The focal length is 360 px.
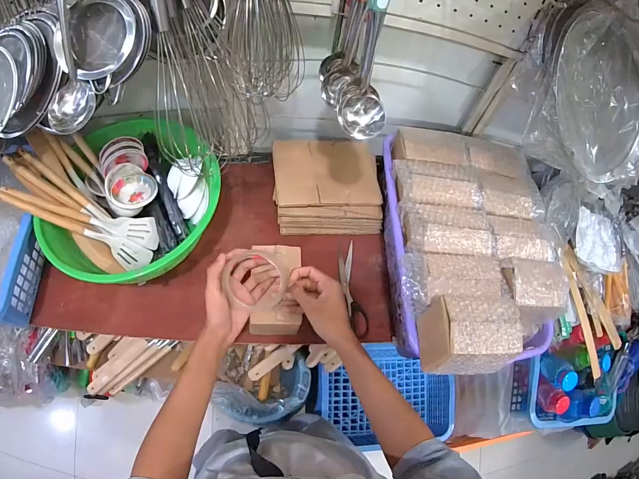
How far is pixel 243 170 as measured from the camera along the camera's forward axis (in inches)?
30.52

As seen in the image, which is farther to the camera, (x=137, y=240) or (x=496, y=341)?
(x=137, y=240)

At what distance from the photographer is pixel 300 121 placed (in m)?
0.734

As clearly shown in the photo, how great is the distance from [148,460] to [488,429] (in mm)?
998

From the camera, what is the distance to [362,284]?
0.681 m

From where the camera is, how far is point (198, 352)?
1.461 ft

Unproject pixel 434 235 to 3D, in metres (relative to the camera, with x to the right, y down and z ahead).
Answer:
(0.176, -0.007, 0.525)

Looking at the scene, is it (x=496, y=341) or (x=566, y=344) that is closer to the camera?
(x=496, y=341)

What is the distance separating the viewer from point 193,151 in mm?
620

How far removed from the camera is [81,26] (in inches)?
11.36

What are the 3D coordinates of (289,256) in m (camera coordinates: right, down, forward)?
(-0.050, 0.027, 0.584)

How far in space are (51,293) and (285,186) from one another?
1.682ft

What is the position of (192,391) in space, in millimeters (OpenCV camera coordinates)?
(-158, 198, 409)

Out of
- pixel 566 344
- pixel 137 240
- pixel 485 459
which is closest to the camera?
pixel 137 240

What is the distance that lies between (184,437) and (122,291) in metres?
0.342

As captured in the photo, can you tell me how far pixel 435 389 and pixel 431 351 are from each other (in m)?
0.714

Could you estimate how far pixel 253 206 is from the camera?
749 mm

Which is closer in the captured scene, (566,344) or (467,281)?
(467,281)

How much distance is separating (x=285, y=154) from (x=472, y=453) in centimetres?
158.3

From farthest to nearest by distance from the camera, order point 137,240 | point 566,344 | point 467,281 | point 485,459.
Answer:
point 485,459
point 566,344
point 137,240
point 467,281

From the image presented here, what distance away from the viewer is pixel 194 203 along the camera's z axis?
0.627 metres

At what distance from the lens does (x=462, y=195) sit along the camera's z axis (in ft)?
1.868

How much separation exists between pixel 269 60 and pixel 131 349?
2.681ft
